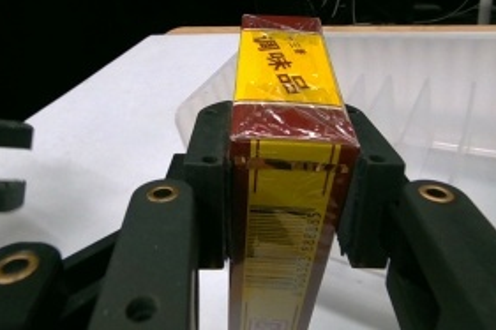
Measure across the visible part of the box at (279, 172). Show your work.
Actual span ~ 2.4 cm
Endpoints: (233, 172), (350, 172)
Apparent span = 350 - 233 = 117 px
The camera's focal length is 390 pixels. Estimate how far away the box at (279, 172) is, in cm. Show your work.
Depth = focal length * actual span / apparent span = 390 * 2.4 / 117 = 8.0 cm
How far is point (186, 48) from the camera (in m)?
0.603
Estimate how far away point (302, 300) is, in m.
0.108
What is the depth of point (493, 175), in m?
0.259
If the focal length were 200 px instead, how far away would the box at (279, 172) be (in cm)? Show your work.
Depth = focal length * actual span / apparent span = 200 * 2.4 / 117 = 4.1 cm
